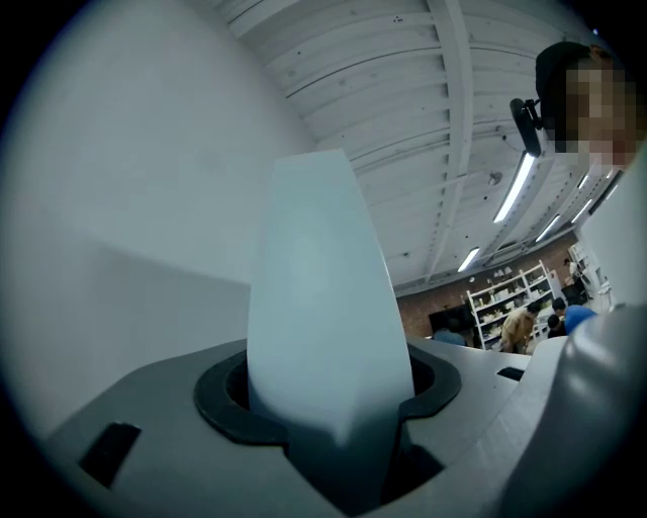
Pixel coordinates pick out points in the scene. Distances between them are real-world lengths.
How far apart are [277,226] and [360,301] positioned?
67 mm

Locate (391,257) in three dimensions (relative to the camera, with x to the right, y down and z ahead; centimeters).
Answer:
(136.6, -1.1, 306.4)

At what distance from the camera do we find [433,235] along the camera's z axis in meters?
2.467

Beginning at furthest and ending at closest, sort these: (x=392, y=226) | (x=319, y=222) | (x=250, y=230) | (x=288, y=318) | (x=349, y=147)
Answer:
(x=392, y=226)
(x=349, y=147)
(x=250, y=230)
(x=319, y=222)
(x=288, y=318)

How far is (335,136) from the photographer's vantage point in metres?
1.088

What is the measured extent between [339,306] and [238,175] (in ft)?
1.089

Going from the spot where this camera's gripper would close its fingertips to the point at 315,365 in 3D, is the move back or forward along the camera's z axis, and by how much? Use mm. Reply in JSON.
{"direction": "back", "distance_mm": 51}

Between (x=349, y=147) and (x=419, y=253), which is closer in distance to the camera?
(x=349, y=147)

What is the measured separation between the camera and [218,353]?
59 mm

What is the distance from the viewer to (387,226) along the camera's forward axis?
220.1 centimetres

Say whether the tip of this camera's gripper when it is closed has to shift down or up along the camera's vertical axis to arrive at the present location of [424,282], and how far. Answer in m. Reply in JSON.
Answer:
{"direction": "down", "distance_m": 0.756}

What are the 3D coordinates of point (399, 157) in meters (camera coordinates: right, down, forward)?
(0.723, -0.996, 1.267)

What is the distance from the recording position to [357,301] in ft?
0.234

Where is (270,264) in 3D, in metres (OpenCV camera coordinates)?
(-0.031, 0.004, 0.082)

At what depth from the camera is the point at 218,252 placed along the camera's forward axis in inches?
7.71

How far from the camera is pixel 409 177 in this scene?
4.830 ft

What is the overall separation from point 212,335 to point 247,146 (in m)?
0.418

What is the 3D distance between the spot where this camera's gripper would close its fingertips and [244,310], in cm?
16.8

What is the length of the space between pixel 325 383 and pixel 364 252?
67mm

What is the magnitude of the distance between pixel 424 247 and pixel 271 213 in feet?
11.074

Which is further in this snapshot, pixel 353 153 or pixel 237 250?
pixel 353 153

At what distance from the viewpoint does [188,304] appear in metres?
0.136

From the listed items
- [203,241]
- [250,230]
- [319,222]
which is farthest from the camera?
[250,230]

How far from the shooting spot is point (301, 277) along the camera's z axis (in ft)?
0.258

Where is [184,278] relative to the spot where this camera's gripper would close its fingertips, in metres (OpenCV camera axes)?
(-0.174, -0.029, 0.030)

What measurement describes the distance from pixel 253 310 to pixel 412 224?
101.71 inches

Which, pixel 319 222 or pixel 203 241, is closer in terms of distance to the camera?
pixel 319 222
